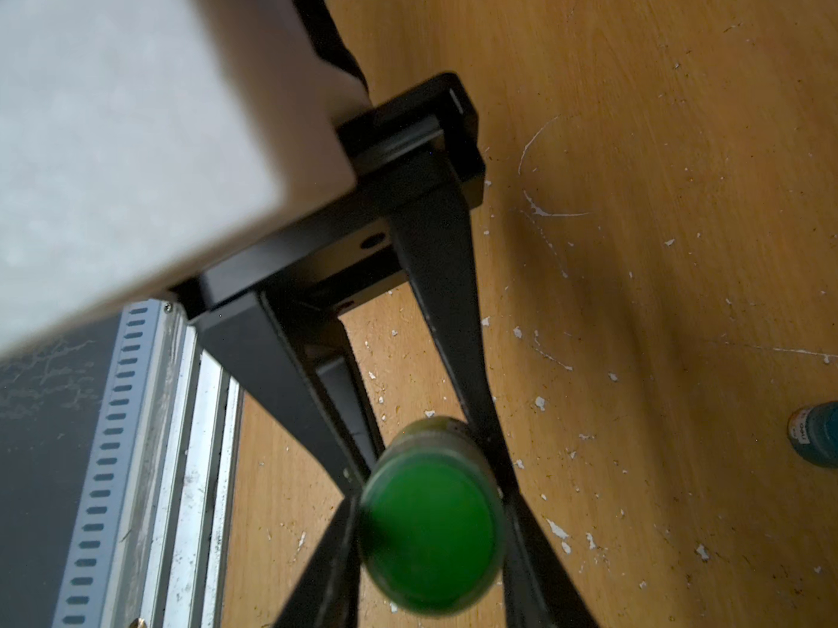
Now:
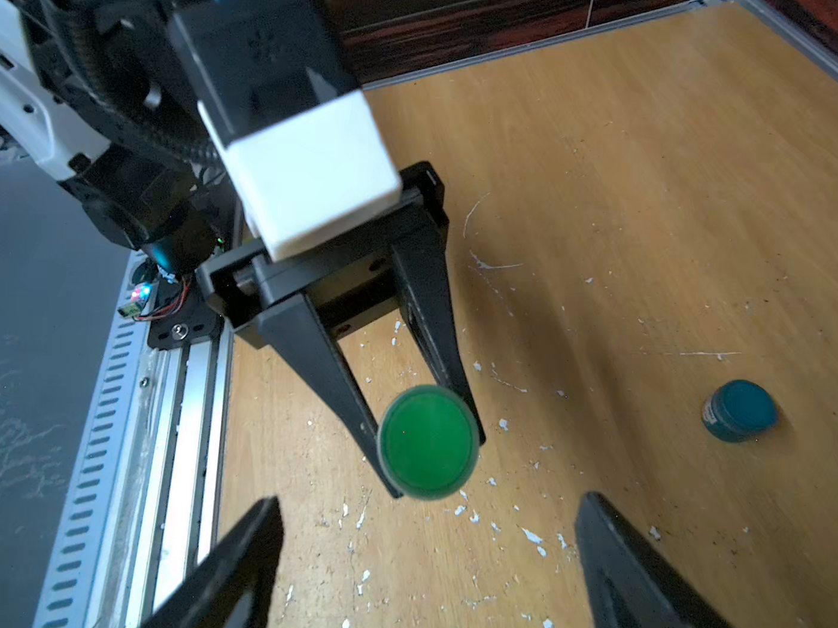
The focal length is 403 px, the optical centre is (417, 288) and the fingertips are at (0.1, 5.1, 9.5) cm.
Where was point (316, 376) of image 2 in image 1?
[282, 405]
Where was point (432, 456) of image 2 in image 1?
[435, 558]
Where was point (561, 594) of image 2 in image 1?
[582, 596]
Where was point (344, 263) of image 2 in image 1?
[321, 244]
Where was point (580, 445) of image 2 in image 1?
[628, 440]
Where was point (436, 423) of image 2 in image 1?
[440, 510]
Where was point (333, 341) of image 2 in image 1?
[304, 352]
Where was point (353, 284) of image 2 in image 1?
[348, 261]
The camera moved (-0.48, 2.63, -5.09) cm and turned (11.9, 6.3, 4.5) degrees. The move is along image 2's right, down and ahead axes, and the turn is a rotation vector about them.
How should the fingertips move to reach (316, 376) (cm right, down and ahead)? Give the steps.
In image 1: (282, 405)
Lens distortion: small
Without the rotation = (282, 405) rotated by (-11.9, -6.3, -4.5) degrees = (230, 525)
Disparity in y = 525 − 376 = 149 px
Pixels from centre = 525 − 288 = 237 px
Depth = (focal length × move down − pixels from centre × move ahead) / disparity = (403 × 2.63 − 237 × (-5.09)) / 149 = (1059.89 − (-1206.33)) / 149 = 2266.22 / 149 = 15.2 cm
Right of the camera ≈ -3.8 cm
Down from the camera ≈ 3.1 cm
From the fingertips = (right, down, depth) − fingertips = (-3.8, 3.1, 15.2) − (0.1, 5.1, 9.5) = (-3.9, -2.0, 5.7) cm
Would the fingertips close on that exact spot? no
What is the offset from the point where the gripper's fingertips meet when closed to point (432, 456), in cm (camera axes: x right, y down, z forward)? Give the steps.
In image 1: (435, 558)
Lens distortion: small
Without the rotation = (435, 558) rotated by (-11.9, -6.3, -4.5) degrees = (419, 699)
Disparity in y = 699 − 456 = 243 px
Pixels from centre = 699 − 288 = 411 px
Depth = (focal length × move down − pixels from centre × move ahead) / disparity = (403 × 2.63 − 411 × (-5.09)) / 243 = (1059.89 − (-2091.99)) / 243 = 3151.88 / 243 = 13.0 cm
Right of the camera ≈ 0.5 cm
Down from the camera ≈ 5.0 cm
From the fingertips = (right, down, depth) − fingertips = (0.5, 5.0, 13.0) − (0.1, 5.1, 9.5) = (0.4, -0.1, 3.5) cm
Would the fingertips close on that exact spot? no
